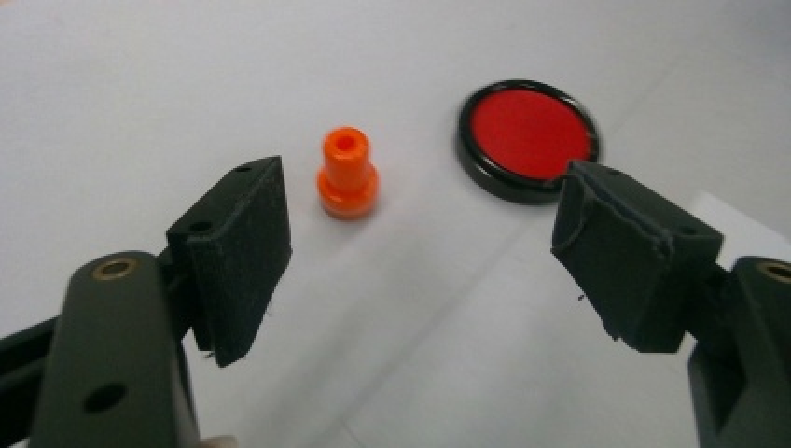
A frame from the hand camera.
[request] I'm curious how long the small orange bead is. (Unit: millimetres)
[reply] 37 mm
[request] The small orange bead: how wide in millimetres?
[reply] 23 mm
